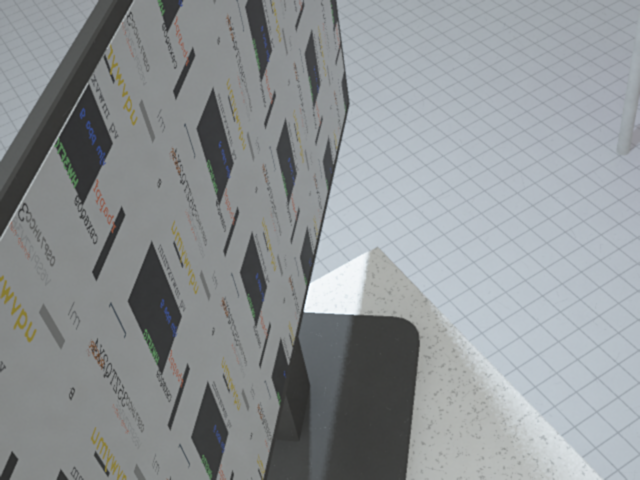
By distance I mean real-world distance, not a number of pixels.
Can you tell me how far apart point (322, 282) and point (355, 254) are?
961 mm

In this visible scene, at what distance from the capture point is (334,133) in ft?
2.497

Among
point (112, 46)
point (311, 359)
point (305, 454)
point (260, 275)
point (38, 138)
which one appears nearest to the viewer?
point (38, 138)

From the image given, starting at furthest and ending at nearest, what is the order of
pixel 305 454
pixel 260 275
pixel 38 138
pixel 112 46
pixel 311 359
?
pixel 311 359 > pixel 305 454 > pixel 260 275 > pixel 112 46 > pixel 38 138

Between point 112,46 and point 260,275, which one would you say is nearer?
point 112,46

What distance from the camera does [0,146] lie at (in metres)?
2.212

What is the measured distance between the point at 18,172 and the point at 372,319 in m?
0.548

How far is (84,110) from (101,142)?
17 millimetres

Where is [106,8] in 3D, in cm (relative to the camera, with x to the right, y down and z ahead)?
(-8.1, -8.8, 32.2)

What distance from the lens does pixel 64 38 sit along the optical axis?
253.6 centimetres

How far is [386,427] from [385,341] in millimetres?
88

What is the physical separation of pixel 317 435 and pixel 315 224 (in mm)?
177

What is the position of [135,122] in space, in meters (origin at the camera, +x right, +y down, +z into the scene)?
(-0.075, -0.048, 0.346)

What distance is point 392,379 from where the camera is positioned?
2.419ft

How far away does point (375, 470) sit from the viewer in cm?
68.1

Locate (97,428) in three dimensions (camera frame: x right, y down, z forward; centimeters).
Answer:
(-8.4, 7.1, 32.1)

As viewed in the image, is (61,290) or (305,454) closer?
(61,290)

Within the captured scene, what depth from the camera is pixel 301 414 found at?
712 millimetres

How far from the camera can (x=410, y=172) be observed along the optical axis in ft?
6.380

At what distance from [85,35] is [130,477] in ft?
0.585

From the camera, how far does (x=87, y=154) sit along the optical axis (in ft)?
1.005

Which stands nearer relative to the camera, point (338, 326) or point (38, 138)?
point (38, 138)

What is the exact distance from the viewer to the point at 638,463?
139.8 cm
